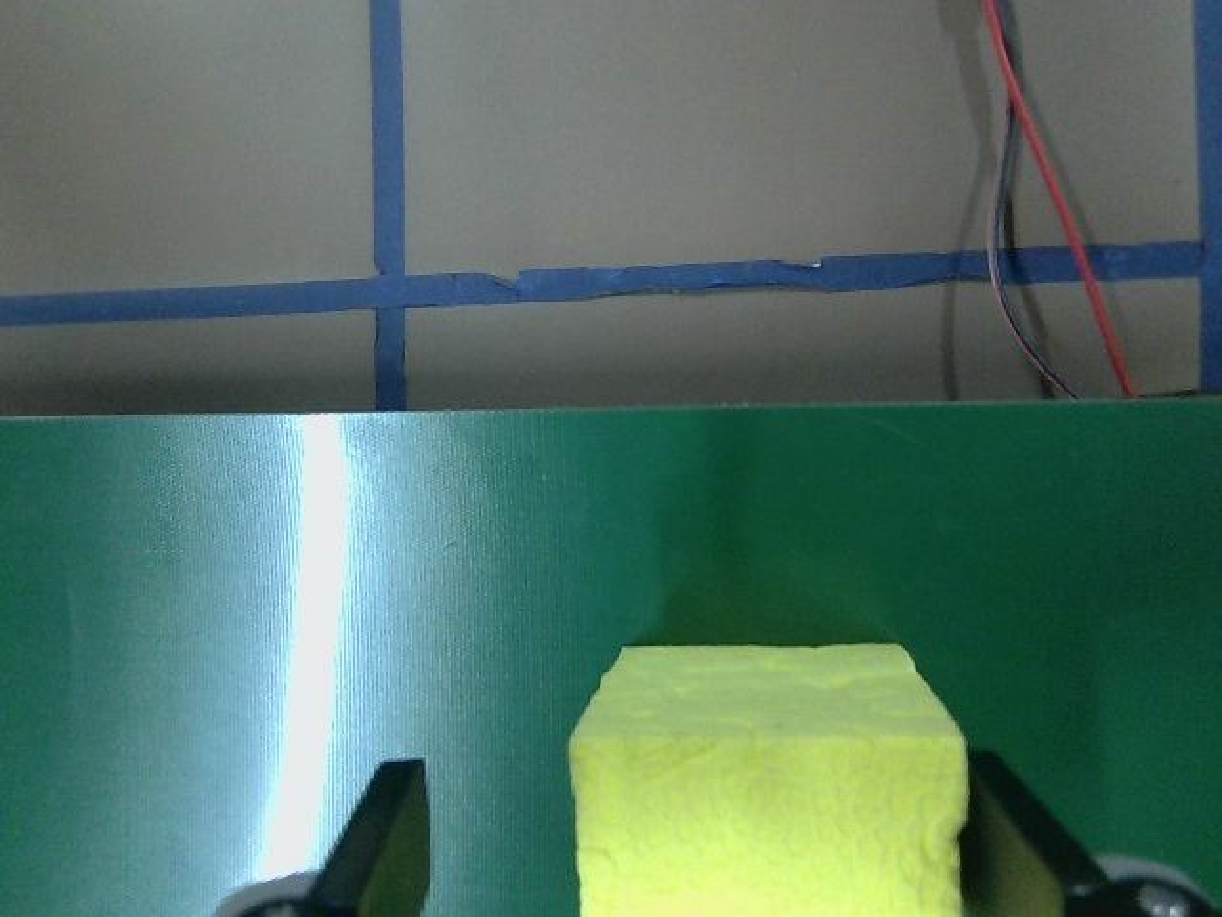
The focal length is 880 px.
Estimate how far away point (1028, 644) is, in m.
0.182
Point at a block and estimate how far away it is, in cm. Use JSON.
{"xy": [764, 784], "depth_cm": 13.8}
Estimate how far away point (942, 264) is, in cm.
25.0
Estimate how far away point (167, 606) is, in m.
0.213
